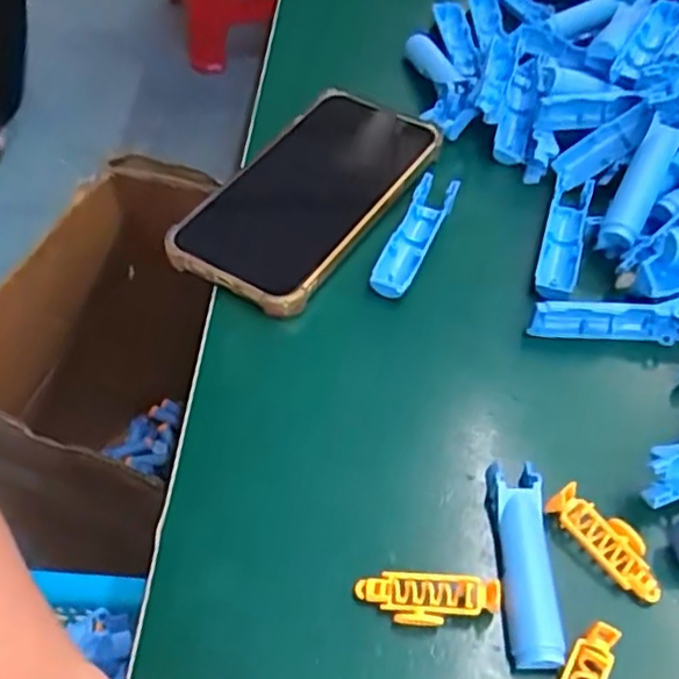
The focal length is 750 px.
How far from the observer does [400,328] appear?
0.360m

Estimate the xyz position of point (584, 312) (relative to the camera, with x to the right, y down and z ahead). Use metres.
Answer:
(0.107, -0.011, 0.333)

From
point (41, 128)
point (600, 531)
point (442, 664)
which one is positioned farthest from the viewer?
point (41, 128)

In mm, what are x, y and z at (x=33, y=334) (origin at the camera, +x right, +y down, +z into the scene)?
(-333, -4, 822)

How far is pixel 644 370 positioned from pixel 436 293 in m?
0.103

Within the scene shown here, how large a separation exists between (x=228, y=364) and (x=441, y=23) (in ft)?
0.991

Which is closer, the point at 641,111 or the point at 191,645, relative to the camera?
the point at 191,645

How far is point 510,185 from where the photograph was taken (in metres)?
0.416

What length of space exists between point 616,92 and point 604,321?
0.142 metres

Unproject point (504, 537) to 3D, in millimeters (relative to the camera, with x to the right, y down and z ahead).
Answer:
(59, 72, 265)

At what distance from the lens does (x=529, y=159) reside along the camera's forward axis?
412 mm

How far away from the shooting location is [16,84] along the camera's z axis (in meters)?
1.808

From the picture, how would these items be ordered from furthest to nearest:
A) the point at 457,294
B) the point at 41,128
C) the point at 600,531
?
the point at 41,128
the point at 457,294
the point at 600,531

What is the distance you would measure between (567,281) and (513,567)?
15.3 centimetres

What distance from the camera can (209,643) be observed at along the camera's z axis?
246 mm

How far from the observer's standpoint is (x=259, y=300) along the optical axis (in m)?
0.339

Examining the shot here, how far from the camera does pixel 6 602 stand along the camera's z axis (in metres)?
0.233

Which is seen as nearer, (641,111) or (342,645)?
(342,645)

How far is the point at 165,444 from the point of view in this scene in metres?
1.122

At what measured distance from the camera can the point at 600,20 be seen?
1.674 feet

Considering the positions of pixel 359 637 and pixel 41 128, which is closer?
pixel 359 637

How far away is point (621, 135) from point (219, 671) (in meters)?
0.326
